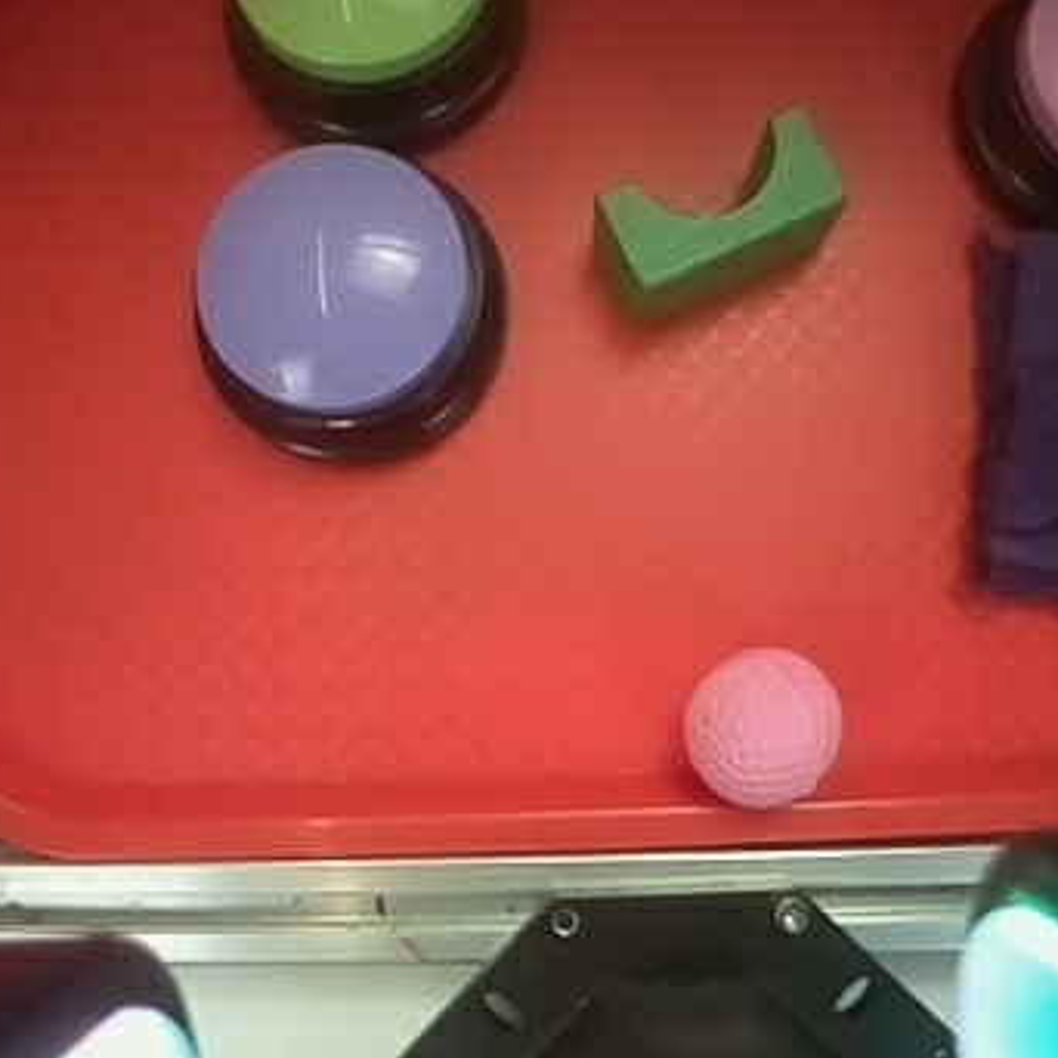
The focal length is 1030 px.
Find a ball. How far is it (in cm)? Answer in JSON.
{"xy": [765, 725], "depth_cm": 25.6}
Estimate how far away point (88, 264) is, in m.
0.298
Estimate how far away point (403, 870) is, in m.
0.283
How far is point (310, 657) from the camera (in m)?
0.291
